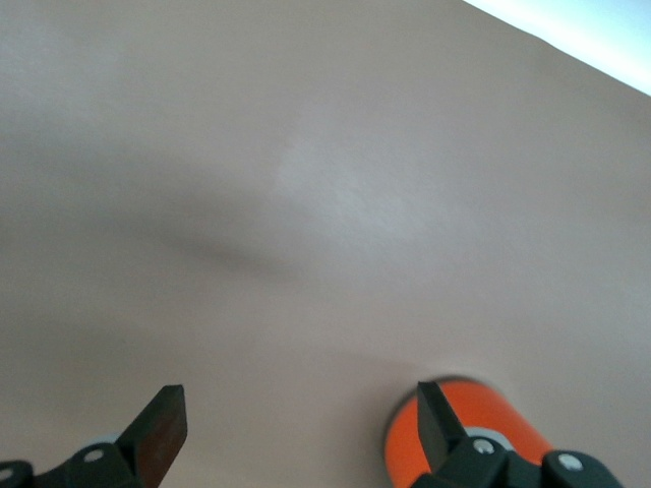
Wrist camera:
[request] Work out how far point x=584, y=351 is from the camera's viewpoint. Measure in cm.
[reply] 51.9 centimeters.
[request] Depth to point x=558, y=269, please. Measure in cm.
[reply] 50.0 centimeters.
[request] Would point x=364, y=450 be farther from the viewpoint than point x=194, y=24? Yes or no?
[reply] Yes.
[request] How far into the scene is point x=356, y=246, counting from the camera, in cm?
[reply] 47.2 centimeters.
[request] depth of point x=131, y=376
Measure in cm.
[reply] 46.6 centimeters.
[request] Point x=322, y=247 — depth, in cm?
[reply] 46.9 centimeters.
